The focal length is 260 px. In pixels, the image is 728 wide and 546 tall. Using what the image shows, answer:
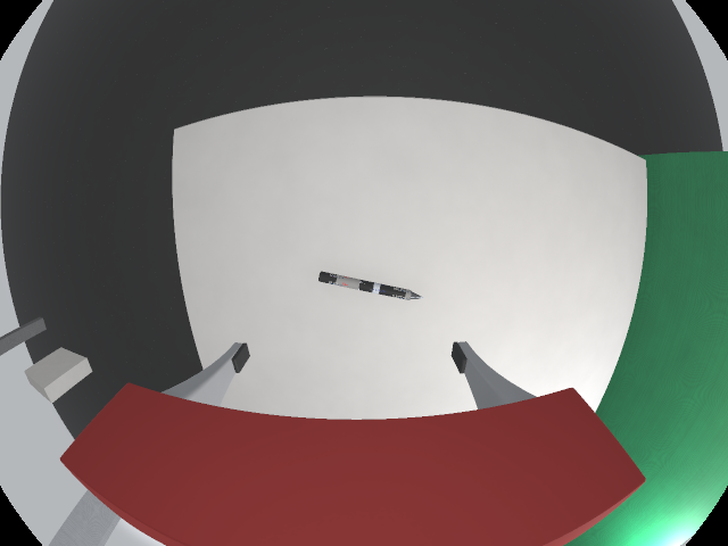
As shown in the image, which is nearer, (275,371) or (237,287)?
(237,287)

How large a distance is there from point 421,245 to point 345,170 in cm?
13.3

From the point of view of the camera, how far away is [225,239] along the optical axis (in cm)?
32.2

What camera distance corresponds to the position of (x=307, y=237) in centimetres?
32.3

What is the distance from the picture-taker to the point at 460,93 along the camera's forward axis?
0.793 metres

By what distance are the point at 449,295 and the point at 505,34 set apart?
4.149ft

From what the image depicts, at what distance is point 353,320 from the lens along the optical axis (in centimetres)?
34.9

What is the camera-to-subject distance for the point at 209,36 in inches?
27.43

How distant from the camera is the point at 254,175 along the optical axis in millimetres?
303

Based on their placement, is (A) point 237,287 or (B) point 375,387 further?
(B) point 375,387

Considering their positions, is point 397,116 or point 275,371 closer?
point 397,116

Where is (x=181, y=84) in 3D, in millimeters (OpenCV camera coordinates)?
(-816, -841, 753)

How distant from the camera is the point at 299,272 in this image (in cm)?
33.3

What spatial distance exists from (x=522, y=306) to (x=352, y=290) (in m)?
0.258

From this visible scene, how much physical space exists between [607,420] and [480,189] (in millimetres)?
652

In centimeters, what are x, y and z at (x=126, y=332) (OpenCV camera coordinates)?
(-135.7, 34.2, 103.9)

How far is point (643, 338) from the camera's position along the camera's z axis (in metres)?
0.316
